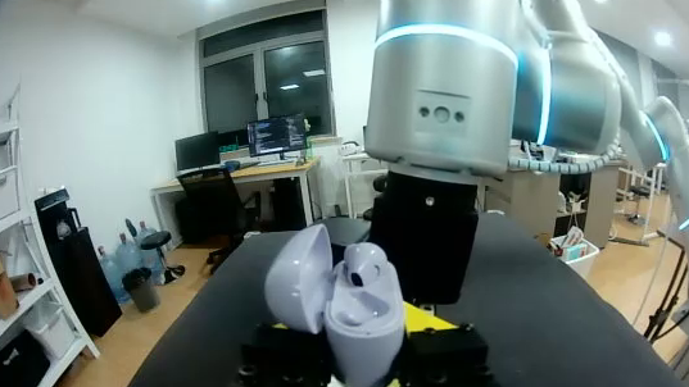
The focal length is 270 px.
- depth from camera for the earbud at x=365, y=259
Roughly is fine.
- ~0.09 metres
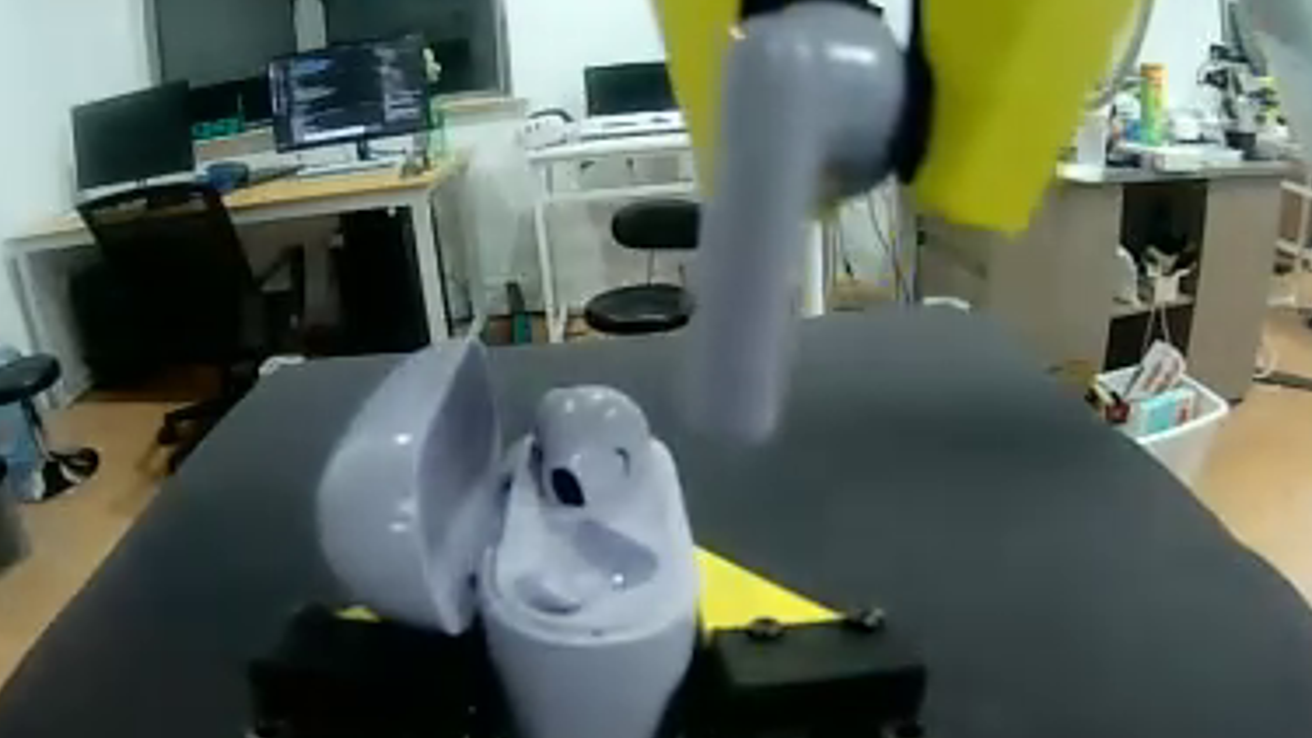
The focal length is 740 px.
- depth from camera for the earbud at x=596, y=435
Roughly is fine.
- ~0.09 metres
